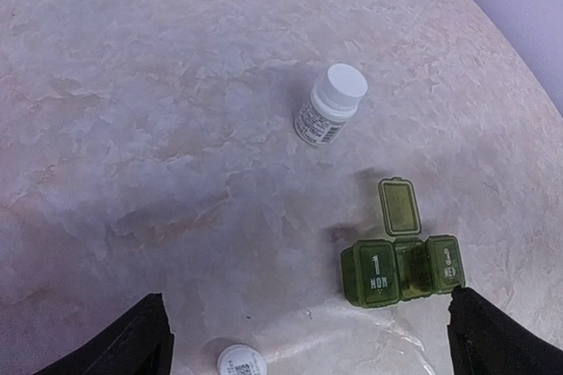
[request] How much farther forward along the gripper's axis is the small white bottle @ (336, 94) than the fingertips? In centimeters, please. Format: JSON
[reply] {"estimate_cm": 13.6}
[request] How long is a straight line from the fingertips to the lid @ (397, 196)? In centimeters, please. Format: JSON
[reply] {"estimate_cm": 14.6}
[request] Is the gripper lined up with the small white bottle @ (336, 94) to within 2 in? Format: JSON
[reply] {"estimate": true}
